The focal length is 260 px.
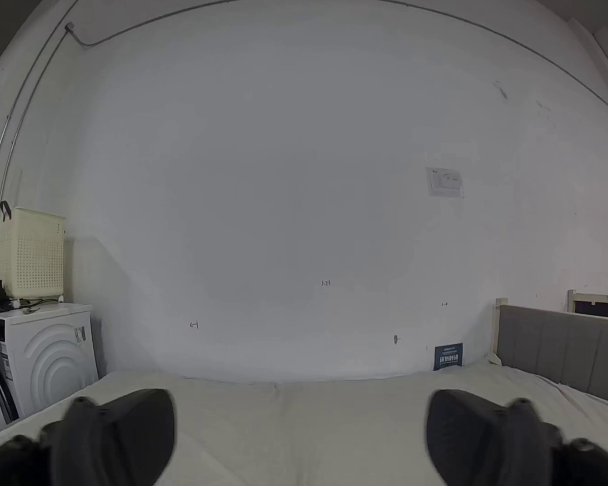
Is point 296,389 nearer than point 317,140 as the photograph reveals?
Yes

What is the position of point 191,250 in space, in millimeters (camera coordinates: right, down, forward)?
(-549, 27, 1197)

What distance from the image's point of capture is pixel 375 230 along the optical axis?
121.7 centimetres

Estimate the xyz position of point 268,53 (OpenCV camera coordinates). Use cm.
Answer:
(-20.9, -119.5, 134.6)

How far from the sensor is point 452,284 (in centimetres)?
118.5

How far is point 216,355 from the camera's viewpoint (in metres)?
1.122

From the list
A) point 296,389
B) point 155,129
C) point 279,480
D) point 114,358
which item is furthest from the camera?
point 155,129

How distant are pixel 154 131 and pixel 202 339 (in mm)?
1204

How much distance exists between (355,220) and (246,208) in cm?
52.0

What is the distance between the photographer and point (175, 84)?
4.337ft

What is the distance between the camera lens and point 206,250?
1197 millimetres

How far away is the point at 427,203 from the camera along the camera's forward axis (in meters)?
1.240

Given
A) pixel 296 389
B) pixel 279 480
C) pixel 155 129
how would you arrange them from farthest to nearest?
pixel 155 129
pixel 296 389
pixel 279 480

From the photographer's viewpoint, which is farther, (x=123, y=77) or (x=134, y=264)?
(x=123, y=77)

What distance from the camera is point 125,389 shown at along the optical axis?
2.576ft

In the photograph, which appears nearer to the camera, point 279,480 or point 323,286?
point 279,480

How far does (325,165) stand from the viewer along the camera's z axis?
1256 millimetres

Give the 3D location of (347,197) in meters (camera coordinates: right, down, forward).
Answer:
(0.209, -0.223, 1.236)

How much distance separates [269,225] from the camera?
121.5 centimetres

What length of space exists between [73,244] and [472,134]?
2555 mm

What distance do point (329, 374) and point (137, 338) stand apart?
3.353 feet

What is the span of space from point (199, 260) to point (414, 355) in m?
1.168

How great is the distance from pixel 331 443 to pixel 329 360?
21.60 inches
